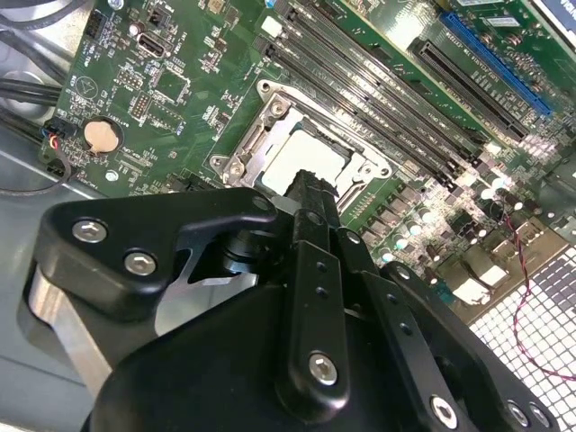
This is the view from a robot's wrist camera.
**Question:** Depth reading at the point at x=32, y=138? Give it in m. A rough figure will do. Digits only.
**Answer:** 0.23

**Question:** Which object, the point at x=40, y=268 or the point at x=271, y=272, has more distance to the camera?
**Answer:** point at x=271, y=272

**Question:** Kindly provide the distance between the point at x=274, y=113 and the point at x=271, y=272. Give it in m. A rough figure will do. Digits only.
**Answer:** 0.12

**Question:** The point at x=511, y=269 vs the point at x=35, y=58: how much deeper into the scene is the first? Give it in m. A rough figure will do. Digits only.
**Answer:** 0.04

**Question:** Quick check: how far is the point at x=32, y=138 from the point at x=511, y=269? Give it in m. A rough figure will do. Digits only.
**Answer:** 0.34

